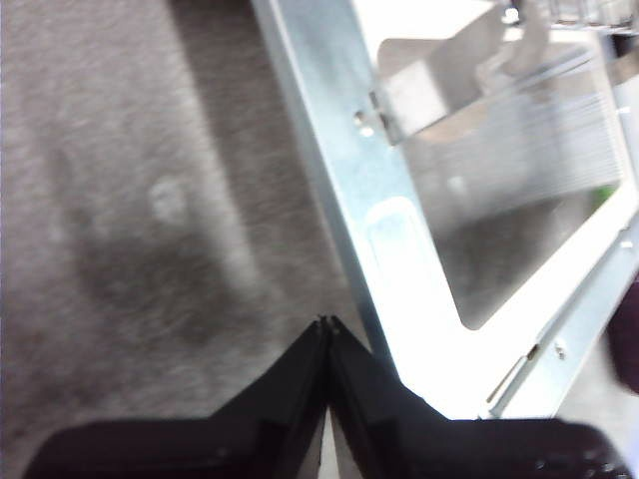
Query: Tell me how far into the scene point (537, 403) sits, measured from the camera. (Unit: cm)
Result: Looks like 14.5 centimetres.
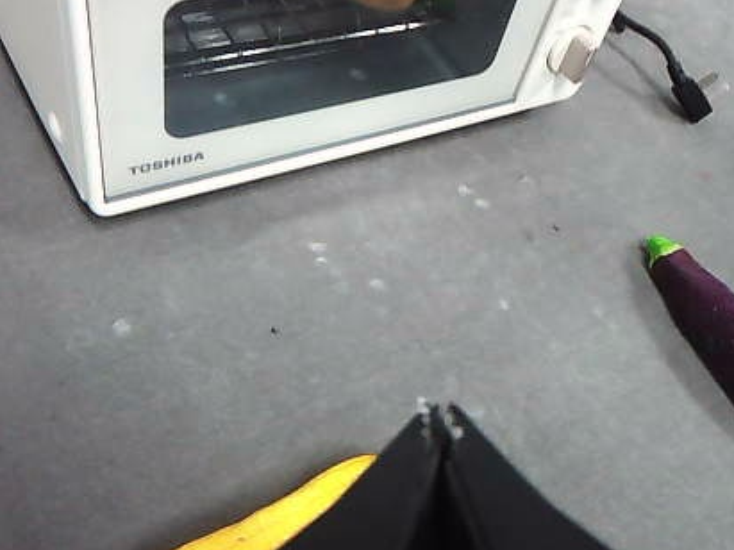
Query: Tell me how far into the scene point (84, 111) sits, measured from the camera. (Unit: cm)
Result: Looks like 39.8 centimetres.
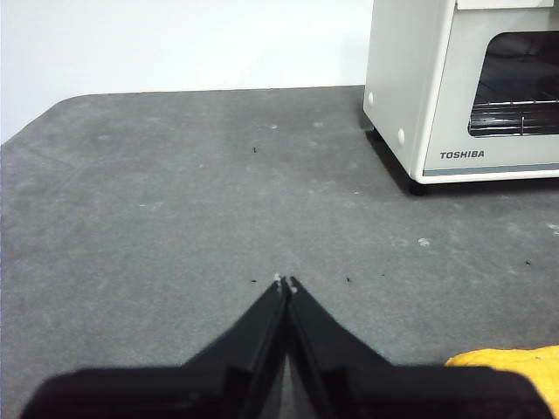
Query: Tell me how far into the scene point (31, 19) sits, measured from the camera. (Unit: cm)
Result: Looks like 64.1 centimetres.
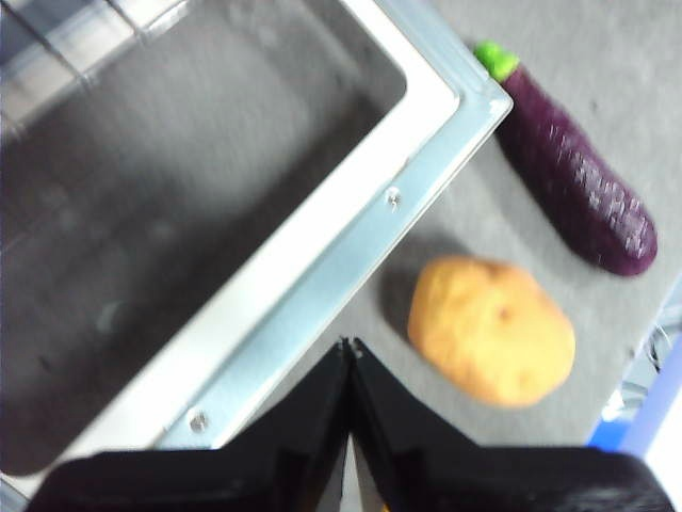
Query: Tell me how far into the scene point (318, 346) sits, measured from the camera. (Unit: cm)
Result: Looks like 24.6 centimetres.
